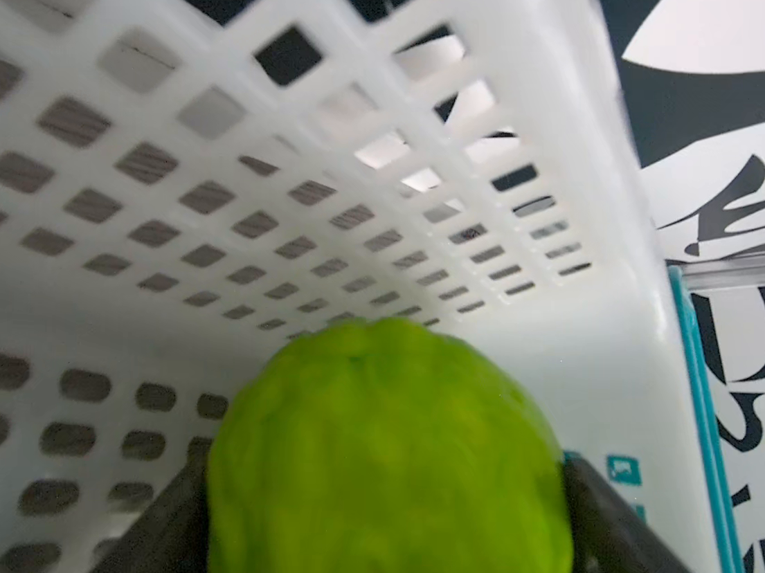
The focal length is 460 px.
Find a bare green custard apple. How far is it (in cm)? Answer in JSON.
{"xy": [451, 500], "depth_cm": 7.4}
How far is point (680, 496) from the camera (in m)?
0.114
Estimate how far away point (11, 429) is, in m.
0.086
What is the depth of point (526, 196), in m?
0.095
